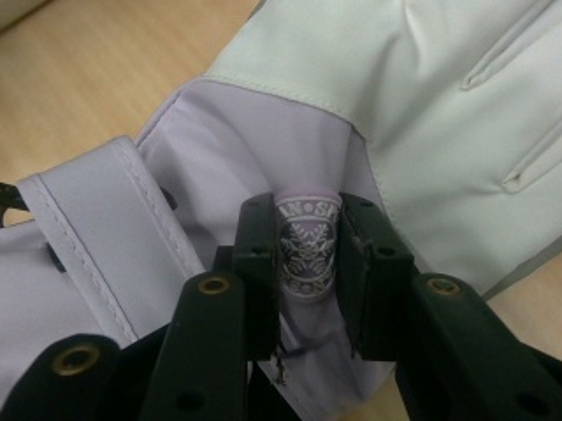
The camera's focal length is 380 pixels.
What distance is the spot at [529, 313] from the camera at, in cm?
Looks like 14.7 cm.
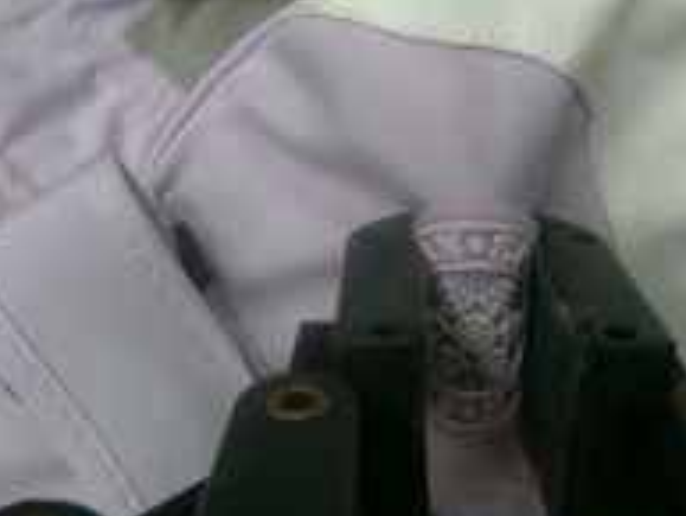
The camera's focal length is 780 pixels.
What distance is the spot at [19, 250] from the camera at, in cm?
Looks like 11.5 cm.
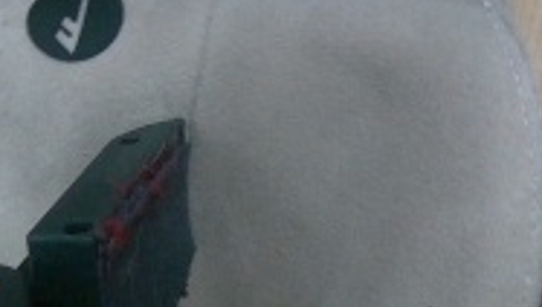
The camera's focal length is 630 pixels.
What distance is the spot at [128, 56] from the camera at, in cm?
Looks like 10.9 cm.
